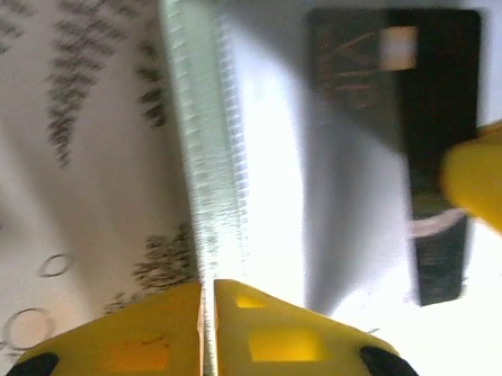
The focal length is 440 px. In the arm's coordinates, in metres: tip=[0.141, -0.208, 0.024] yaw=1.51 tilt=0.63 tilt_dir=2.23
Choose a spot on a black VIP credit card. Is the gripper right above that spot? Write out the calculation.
Black VIP credit card: at (426, 48)
Going straight down, the gripper lands at: (184, 284)
Gap right in the image: about 0.066 m
Gap up in the image: about 0.057 m
Image right, in the arm's axes = (cos(yaw), sin(yaw)) = (cos(1.51), sin(1.51)) = (0.061, 0.998)
Image up, in the arm's axes = (-sin(yaw), cos(yaw)) = (-0.998, 0.061)
Move = gap right * image right + gap up * image up = 0.066 * (0.061, 0.998) + 0.057 * (-0.998, 0.061) = (-0.053, 0.069) m
Goal = tip + move = (0.141, -0.208) + (-0.053, 0.069) = (0.088, -0.139) m
Distance to move = sqrt((-0.053)^2 + 0.069^2) = 0.087 m
Lined up (within 0.02 m)? 0.087 >= 0.02, so no
